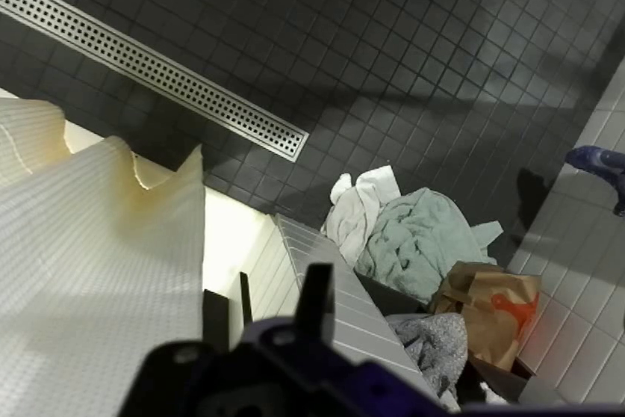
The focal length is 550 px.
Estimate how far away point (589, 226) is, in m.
1.247
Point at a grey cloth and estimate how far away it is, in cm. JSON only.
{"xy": [433, 346], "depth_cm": 90.3}
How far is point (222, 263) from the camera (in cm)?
101.7
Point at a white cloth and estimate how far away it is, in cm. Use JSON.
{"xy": [358, 211], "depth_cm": 126.5}
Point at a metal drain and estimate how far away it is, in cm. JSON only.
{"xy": [119, 53], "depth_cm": 109.3}
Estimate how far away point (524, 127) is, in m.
1.387
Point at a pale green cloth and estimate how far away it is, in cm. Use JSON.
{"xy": [418, 244], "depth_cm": 127.3}
